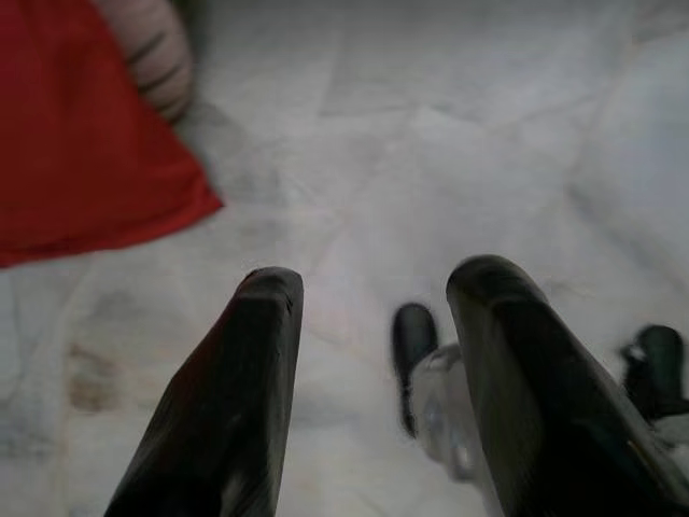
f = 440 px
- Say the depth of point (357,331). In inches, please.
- Looks like 25.6 inches.
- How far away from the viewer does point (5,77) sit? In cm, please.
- Around 42.3 centimetres.
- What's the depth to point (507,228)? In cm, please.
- Depth: 63.3 centimetres.
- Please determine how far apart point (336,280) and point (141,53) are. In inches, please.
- Best guess: 15.6 inches.
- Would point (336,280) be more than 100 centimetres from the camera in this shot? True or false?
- False.
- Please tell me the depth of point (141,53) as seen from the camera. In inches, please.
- About 21.5 inches from the camera.
